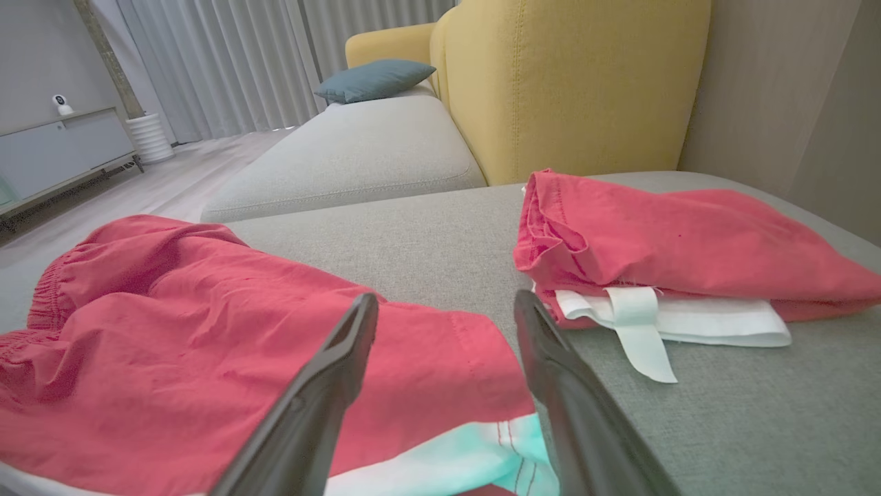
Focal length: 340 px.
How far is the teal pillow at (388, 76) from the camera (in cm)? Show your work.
Real span ≈ 53.2 cm
Edges: (322, 97), (427, 65)
Span in pixels = √((427 - 322)² + (97 - 65)²) = 110 px
Distance = focal length × real span / span in pixels = 340 × 53.2 / 110 = 164.4 cm
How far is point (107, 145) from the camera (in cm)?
227.2
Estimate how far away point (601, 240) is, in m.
0.21
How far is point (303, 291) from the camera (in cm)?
20.5
